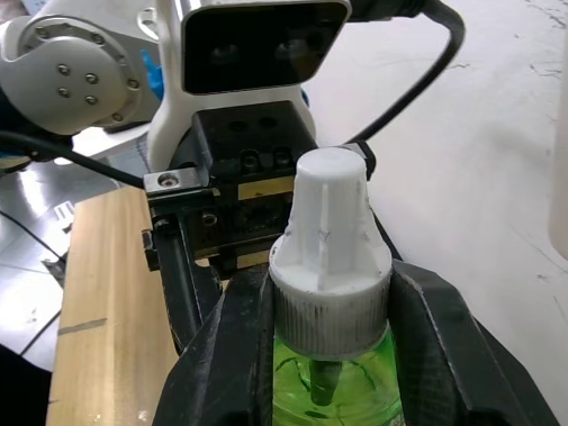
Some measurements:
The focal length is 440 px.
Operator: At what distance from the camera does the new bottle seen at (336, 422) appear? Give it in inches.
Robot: The camera is 3.8 inches from the new bottle seen at (336, 422).
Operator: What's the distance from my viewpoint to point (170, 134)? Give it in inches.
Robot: Estimated at 5.9 inches.
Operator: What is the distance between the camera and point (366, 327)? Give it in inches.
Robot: I'd estimate 3.5 inches.
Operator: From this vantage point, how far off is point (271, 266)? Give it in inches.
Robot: Roughly 3.5 inches from the viewpoint.
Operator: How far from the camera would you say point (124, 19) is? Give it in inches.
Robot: I'd estimate 7.7 inches.
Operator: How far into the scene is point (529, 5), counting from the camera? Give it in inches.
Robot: Maybe 6.9 inches.
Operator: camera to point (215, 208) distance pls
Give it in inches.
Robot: The camera is 5.5 inches from point (215, 208).
